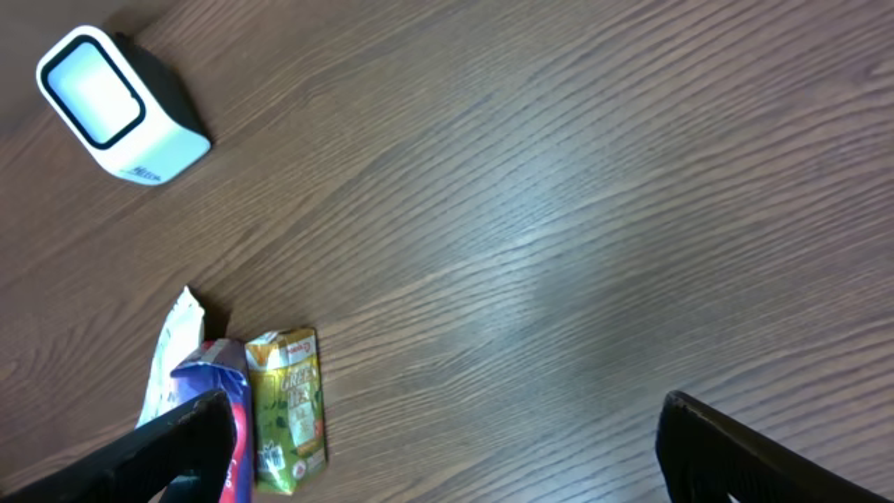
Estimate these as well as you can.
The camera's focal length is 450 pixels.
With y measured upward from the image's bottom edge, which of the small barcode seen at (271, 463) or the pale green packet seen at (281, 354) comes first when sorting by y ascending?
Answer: The small barcode
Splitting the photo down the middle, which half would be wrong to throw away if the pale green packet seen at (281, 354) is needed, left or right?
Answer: Left
